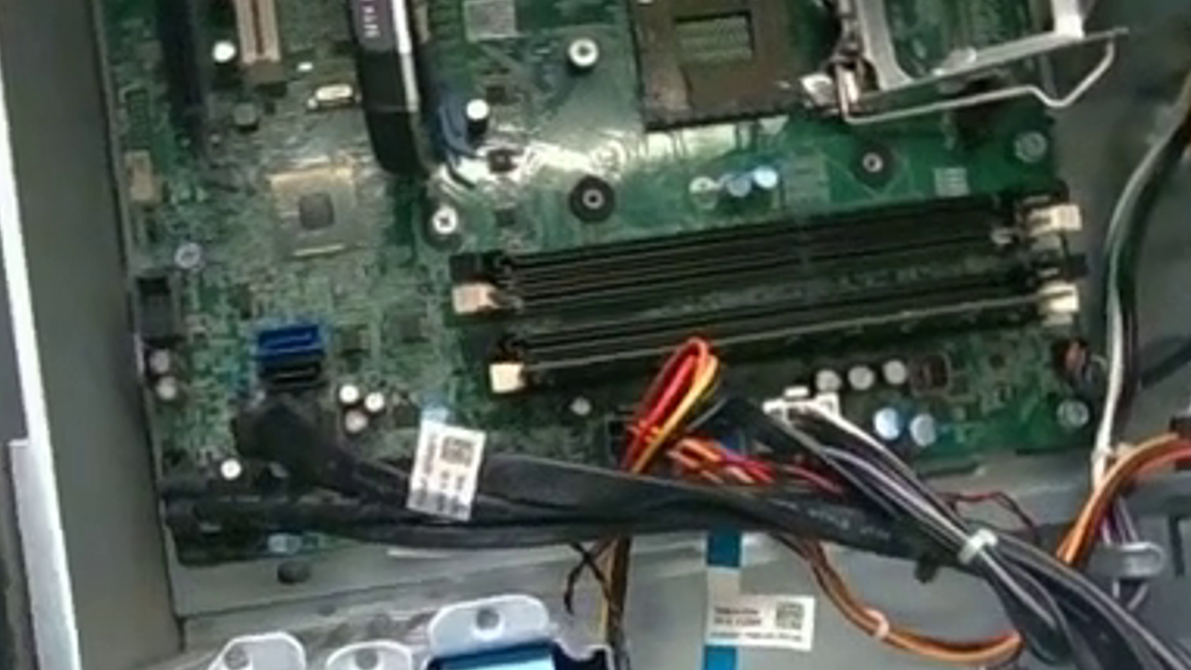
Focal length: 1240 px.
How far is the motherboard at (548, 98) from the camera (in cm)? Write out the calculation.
True size ~ 23.3 cm
Edge pixels: (113, 108), (1017, 88)
Apparent size = sqrt((1017 - 113)**2 + (108 - 88)**2) = 904 px
Depth = focal length * true size / apparent size = 1240 * 23.3 / 904 = 32.0 cm
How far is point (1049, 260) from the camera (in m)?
0.312
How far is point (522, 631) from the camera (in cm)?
17.8
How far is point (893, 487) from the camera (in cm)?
26.5
